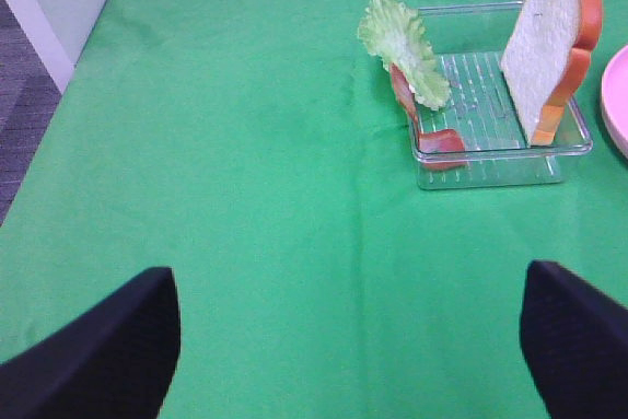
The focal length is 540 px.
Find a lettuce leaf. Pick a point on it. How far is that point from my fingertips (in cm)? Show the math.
Where the fingertips would meet: at (347, 301), depth: about 12.1 cm
Lettuce leaf: at (390, 31), depth: about 47.4 cm
Forward = object depth - fingertip depth = 47.4 - 12.1 = 35.3 cm
Right of the fingertips: about 3.7 cm
Down from the fingertips: about -14.5 cm
Distance = sqrt(forward^2 + right^2 + down^2) = sqrt(35.3^2 + 3.7^2 + (-14.5)^2) = 38.3 cm
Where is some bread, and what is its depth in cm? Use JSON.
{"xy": [545, 60], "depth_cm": 43.1}
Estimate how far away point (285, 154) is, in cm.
47.3
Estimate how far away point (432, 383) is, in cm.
34.3
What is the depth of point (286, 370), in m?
0.352
